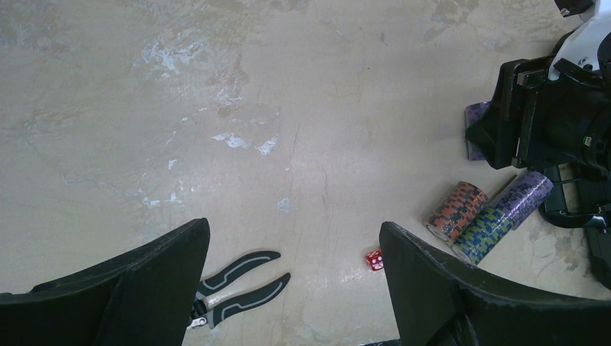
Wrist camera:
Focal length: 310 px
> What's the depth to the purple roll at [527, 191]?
~36.2 centimetres
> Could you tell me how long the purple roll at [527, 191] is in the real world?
~6.6 centimetres
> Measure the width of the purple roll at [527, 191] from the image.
~4.0 centimetres
